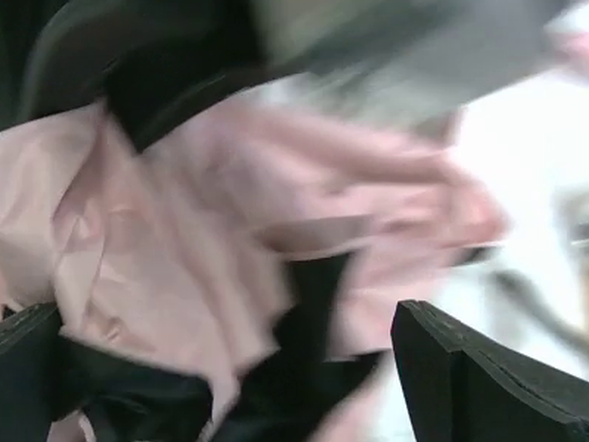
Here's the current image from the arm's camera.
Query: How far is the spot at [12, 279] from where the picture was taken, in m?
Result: 0.143 meters
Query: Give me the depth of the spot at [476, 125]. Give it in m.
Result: 0.291 meters
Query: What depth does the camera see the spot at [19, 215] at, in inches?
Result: 5.5 inches
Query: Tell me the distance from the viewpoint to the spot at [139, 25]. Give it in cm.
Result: 10.7 centimeters
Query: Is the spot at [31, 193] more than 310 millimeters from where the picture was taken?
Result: no
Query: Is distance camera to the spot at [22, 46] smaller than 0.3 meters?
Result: yes
